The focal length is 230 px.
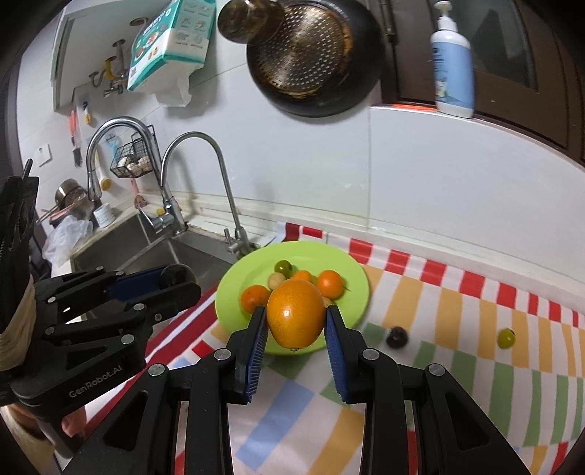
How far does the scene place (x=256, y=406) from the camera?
7.76 inches

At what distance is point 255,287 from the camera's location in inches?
11.71

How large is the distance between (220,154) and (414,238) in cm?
34.9

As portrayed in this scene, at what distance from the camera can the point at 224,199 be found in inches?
21.53

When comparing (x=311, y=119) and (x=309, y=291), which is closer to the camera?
(x=309, y=291)

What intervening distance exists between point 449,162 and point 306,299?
0.942 ft

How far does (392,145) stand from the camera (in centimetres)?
27.7

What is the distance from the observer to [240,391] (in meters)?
0.066

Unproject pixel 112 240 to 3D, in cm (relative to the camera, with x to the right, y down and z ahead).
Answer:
(-74.5, -4.4, 68.8)

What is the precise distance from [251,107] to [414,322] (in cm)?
44.9

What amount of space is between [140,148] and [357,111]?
797mm

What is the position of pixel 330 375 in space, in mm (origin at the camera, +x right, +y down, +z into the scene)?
(38, 138, 222)

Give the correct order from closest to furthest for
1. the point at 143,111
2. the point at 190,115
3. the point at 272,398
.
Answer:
the point at 272,398 → the point at 190,115 → the point at 143,111

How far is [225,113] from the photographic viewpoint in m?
0.390

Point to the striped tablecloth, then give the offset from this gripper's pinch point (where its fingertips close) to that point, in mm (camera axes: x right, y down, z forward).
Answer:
(457, 303), offset (241, 42, 139)

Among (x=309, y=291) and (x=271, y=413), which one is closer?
(x=309, y=291)

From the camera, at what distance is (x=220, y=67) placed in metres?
0.323

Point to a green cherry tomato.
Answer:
(506,338)

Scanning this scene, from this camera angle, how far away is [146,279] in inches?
5.63
